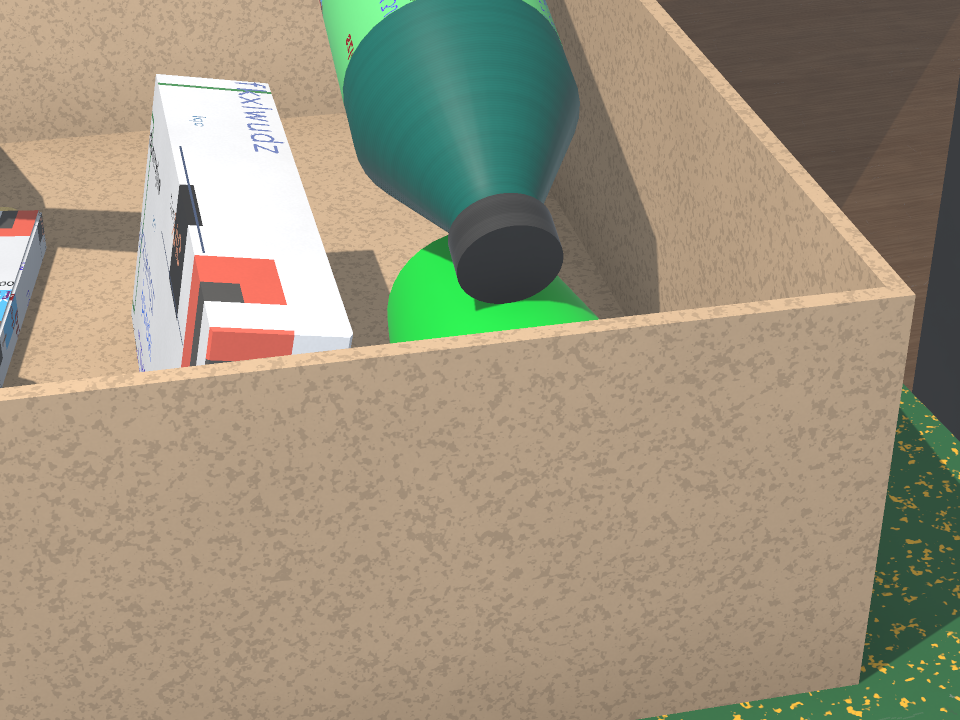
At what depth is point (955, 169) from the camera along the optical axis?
1041 millimetres

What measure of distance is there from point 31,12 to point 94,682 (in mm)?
395

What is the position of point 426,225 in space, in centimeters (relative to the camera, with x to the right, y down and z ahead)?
(-2.1, -5.2, 71.6)

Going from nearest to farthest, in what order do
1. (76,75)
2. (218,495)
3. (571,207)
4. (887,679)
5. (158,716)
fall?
(218,495) → (158,716) → (887,679) → (571,207) → (76,75)

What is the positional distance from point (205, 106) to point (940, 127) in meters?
2.092

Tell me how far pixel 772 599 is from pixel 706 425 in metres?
0.061

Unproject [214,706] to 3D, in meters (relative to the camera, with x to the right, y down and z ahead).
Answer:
(-0.065, 0.084, 0.448)

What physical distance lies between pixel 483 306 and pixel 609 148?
6.05 inches

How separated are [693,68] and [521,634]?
19.0 centimetres

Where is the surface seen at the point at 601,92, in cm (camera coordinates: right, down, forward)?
(4.3, -9.5, 65.3)

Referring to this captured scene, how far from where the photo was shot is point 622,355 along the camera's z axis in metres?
0.422

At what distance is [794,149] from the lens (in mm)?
2470

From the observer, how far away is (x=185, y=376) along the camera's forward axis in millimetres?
400

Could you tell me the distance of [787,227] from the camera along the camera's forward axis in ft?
1.618

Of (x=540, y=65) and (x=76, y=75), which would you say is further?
(x=76, y=75)

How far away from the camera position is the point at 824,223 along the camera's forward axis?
0.468m

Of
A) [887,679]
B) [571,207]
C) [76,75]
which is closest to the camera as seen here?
[887,679]

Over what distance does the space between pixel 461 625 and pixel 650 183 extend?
208 mm

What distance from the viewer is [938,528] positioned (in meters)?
0.555

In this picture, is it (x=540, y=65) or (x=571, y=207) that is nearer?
(x=540, y=65)

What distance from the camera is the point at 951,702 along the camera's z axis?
489 mm

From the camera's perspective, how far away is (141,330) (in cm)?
61.0

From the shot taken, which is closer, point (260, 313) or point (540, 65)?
point (260, 313)
